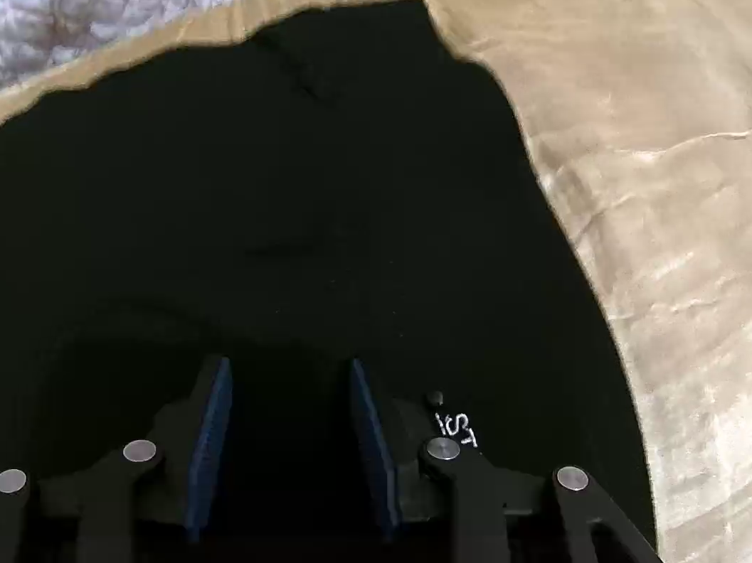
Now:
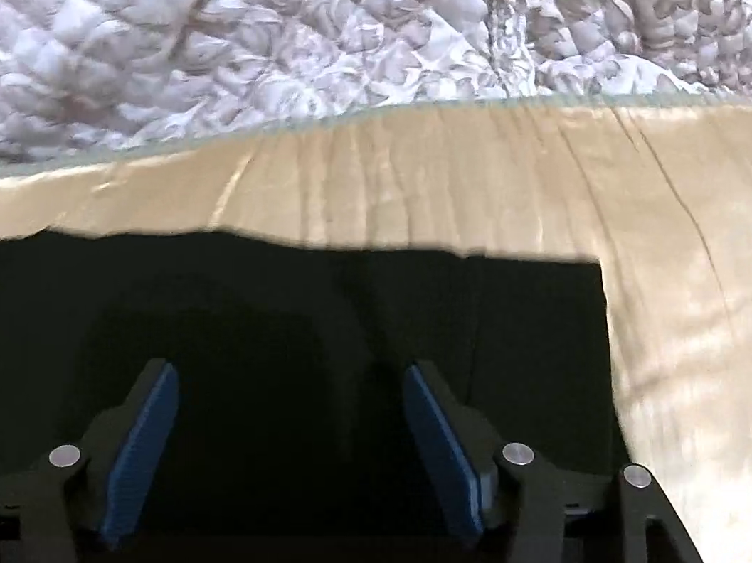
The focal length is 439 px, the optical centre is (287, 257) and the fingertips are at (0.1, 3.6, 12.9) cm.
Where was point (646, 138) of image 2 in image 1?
out of view
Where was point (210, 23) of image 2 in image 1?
out of view
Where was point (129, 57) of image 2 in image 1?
out of view
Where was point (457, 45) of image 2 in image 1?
out of view
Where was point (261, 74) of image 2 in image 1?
out of view
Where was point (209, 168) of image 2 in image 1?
[163, 35]
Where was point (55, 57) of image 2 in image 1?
out of view
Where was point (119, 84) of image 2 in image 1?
[93, 7]
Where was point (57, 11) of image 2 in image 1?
out of view
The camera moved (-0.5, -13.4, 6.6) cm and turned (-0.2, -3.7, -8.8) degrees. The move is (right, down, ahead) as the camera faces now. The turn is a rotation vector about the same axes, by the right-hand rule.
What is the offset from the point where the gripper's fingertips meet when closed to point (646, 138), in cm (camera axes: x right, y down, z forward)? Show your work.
Match in image 1: out of view, so can't triangulate
Depth: about 17.2 cm
Right of the camera: about 19.5 cm
Down from the camera: about -6.5 cm
Offset = (right, down, depth) - fingertips = (19.5, -6.5, 17.2) - (0.1, 3.6, 12.9) = (19.4, -10.1, 4.3) cm
Would closing now pinch that exact spot? no
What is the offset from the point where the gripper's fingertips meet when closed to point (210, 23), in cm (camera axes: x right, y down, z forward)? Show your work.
Match in image 1: out of view, so can't triangulate
Depth: about 24.2 cm
Right of the camera: about -4.8 cm
Down from the camera: about -14.5 cm
Offset = (right, down, depth) - fingertips = (-4.8, -14.5, 24.2) - (0.1, 3.6, 12.9) = (-4.9, -18.1, 11.3) cm
Would closing now pinch that exact spot? no
